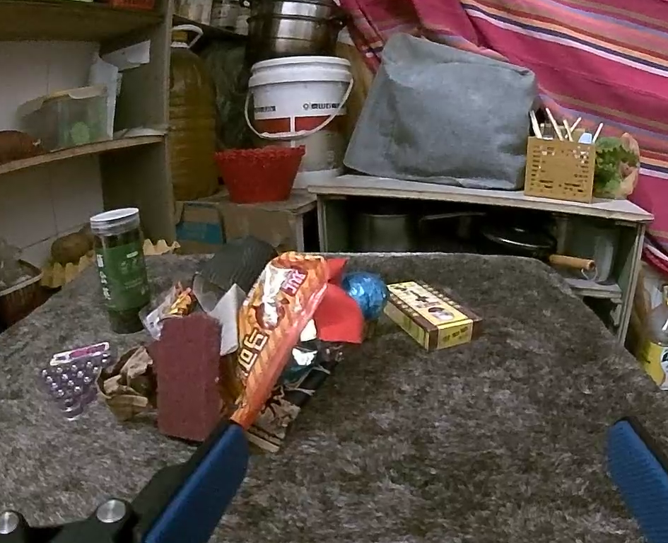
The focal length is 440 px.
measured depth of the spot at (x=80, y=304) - 52 centimeters.
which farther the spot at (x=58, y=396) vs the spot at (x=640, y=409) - The spot at (x=58, y=396).
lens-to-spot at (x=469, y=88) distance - 89 centimeters.
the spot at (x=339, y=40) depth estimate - 126 centimeters.
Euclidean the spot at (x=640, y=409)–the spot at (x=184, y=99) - 114 centimeters.
